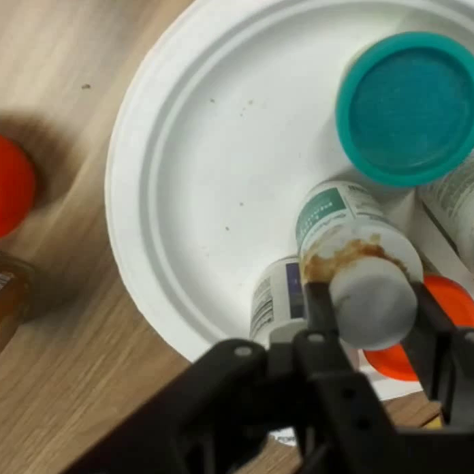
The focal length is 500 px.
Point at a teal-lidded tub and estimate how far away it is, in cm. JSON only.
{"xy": [411, 109], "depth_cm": 16.9}
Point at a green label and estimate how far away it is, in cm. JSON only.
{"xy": [322, 206], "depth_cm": 19.8}
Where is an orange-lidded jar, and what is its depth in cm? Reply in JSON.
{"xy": [455, 300], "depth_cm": 20.3}
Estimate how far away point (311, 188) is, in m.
0.238
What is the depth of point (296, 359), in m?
0.120
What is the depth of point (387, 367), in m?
0.215
